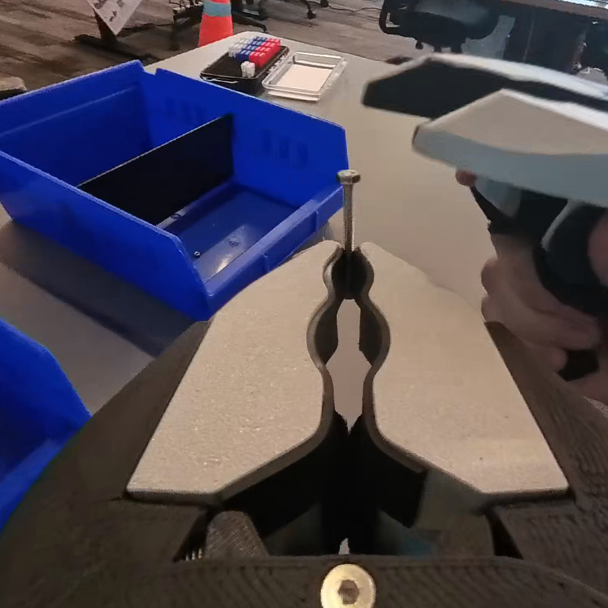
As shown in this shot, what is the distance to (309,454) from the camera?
0.070 metres

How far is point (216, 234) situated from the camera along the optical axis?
1.541 feet

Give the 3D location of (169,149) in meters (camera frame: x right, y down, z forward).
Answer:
(-0.126, -0.148, 0.442)

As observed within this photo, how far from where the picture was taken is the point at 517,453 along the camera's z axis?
67 mm

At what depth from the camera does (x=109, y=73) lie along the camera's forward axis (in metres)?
0.513

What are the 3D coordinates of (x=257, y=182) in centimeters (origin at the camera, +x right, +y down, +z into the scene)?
(-5.1, -14.0, 52.1)

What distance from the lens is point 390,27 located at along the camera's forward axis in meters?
2.208

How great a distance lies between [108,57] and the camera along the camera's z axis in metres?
2.828

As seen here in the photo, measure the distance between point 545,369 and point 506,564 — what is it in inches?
1.55

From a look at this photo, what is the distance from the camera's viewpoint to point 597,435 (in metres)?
0.068

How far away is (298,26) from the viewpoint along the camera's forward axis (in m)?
3.445

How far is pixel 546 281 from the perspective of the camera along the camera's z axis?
139 mm

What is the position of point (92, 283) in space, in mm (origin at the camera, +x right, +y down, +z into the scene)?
(-185, -20, 425)
